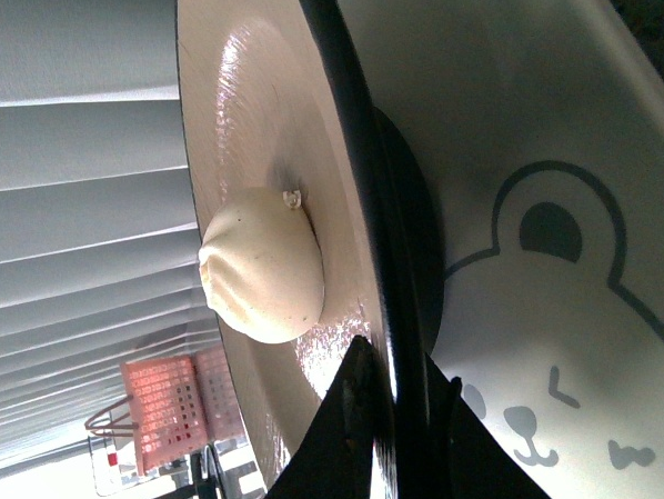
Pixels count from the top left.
In this photo, of the spot at (572, 208) and the spot at (57, 139), the one closer to the camera is the spot at (572, 208).
In this photo, of the spot at (111, 80) and the spot at (299, 252), the one closer to the camera is the spot at (299, 252).
In this photo, of the spot at (522, 236) and the spot at (259, 130), the one closer to the camera is the spot at (522, 236).
A straight line from the spot at (522, 236) to the spot at (567, 300) would be two centimetres long.
From the viewpoint of this photo, the spot at (567, 300) is ten centimetres away.
